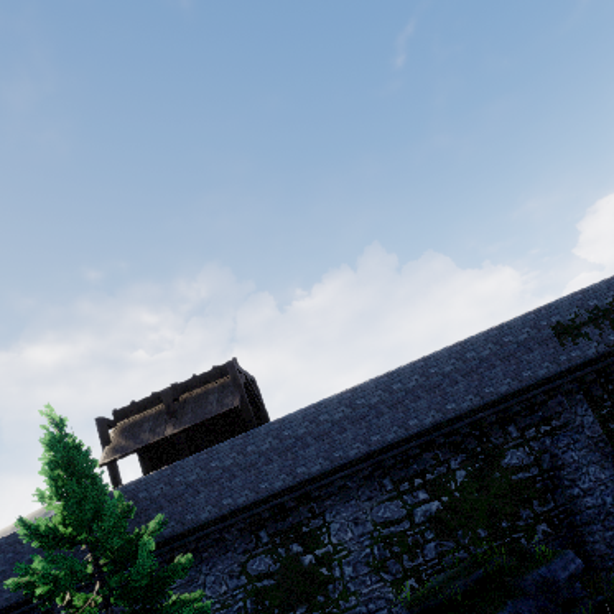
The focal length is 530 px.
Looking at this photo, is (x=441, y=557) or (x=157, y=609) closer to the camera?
(x=157, y=609)

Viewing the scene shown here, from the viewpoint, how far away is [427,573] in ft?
56.6

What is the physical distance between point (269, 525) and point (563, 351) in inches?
498

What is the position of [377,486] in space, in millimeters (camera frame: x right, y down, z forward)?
(2656, 6734, 18700)

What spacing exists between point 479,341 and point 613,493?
683 cm

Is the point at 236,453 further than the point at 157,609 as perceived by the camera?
Yes

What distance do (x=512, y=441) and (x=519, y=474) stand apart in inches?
46.9

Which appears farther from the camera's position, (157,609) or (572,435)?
(572,435)

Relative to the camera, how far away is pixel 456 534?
1751cm

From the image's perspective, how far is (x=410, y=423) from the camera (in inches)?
741

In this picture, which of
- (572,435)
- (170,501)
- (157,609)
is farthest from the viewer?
(170,501)

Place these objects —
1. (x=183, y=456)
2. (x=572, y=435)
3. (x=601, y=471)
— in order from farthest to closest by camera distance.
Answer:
(x=183, y=456), (x=572, y=435), (x=601, y=471)

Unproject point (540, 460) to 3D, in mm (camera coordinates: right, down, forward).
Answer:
(8441, 5579, 17816)

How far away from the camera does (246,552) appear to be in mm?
18833

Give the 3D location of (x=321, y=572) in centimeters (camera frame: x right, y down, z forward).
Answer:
(56, 963, 1801)

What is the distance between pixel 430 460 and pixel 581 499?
5239 millimetres

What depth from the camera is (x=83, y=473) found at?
1310 centimetres

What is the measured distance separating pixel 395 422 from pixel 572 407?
6.47 meters

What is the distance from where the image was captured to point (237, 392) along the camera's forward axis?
21460mm

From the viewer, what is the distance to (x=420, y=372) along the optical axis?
19428 millimetres

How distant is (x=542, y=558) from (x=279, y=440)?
10.0m

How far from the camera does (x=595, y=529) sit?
15748 mm

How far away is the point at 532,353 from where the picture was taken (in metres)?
18.8
